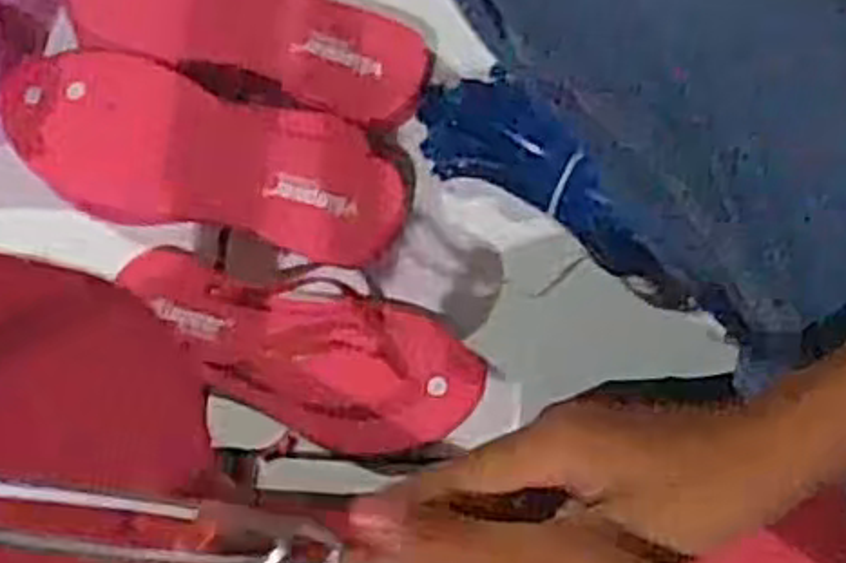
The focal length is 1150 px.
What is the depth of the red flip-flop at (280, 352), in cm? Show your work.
Edges: (115, 280), (482, 400)
Actual span ≈ 24.9 cm
Span in the image = √((482 − 115)² + (400 − 280)²) = 386 px
Distance from the camera = focal length × actual span / span in the image = 1150 × 24.9 / 386 = 74.2 cm
